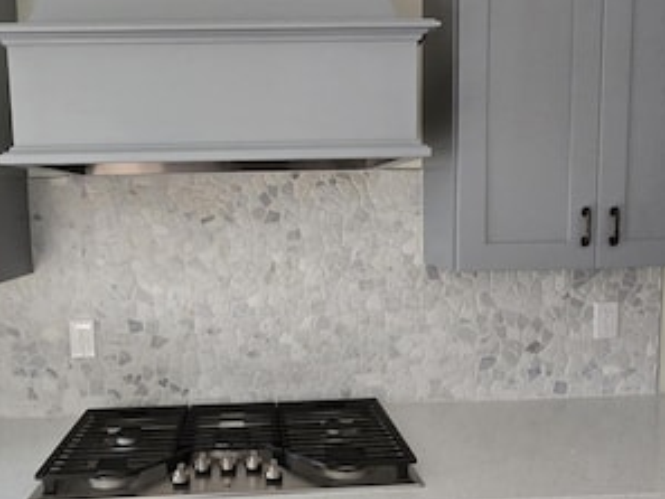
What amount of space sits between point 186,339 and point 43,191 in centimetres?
65

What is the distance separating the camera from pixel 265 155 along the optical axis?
150 centimetres

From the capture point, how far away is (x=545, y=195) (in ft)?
5.99

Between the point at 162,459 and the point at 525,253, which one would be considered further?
the point at 525,253

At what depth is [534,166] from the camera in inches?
71.4

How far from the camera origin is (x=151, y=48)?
1.46 meters

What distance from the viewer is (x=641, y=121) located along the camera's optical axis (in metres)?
1.84

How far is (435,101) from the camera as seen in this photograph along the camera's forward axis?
6.12 feet

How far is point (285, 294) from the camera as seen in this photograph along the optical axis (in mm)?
2068

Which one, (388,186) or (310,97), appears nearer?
(310,97)

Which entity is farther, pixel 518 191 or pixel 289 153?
pixel 518 191

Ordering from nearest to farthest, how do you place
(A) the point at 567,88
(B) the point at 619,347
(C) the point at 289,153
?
1. (C) the point at 289,153
2. (A) the point at 567,88
3. (B) the point at 619,347

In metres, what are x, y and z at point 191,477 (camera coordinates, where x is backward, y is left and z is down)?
(-1.50, 0.35, 0.56)

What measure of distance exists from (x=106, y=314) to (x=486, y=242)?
1.19 meters

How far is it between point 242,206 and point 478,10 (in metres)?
0.87

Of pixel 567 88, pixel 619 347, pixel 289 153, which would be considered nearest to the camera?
pixel 289 153

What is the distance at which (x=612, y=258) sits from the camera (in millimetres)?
1858

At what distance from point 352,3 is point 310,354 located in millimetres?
1078

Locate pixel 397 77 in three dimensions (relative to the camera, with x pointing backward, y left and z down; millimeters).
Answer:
(-1547, -142, -401)

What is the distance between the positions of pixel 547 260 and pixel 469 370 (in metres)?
0.52

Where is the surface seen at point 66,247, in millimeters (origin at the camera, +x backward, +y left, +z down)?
(-1955, 856, -5)

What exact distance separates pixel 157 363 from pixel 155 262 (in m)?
0.33

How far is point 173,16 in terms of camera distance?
1.52 meters
